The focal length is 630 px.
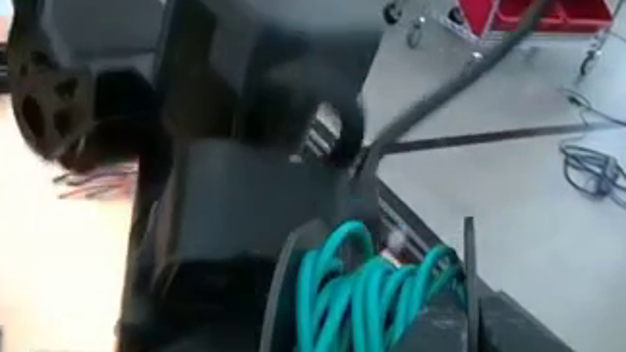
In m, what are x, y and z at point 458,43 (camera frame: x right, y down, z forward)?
(0.838, -0.754, 3.536)

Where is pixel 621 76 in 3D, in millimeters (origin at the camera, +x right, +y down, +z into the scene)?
(1936, -633, 3726)

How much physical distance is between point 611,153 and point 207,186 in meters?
3.05

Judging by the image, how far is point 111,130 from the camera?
26.8 cm

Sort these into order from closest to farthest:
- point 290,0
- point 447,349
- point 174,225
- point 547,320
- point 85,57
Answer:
point 447,349, point 174,225, point 290,0, point 85,57, point 547,320

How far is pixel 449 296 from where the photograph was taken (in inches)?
3.95

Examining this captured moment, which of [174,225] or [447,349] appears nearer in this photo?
[447,349]

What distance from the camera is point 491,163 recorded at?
2.48 metres

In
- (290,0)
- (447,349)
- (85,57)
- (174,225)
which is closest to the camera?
(447,349)

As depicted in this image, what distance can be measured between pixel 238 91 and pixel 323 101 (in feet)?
0.09

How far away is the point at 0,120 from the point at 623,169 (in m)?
2.71

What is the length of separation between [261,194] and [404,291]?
0.07 meters

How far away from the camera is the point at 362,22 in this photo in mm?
213

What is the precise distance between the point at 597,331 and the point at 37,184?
165.1cm

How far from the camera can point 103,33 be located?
0.28m

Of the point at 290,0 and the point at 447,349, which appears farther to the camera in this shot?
the point at 290,0

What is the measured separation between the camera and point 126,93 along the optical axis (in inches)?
10.30

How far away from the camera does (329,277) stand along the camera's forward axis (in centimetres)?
11.5

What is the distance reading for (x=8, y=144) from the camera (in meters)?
0.60

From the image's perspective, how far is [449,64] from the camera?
3.32 m

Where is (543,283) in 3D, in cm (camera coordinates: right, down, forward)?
(73.0, 33.9, 188.3)

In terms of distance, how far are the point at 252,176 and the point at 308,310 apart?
6.7 cm

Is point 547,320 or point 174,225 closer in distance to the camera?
point 174,225
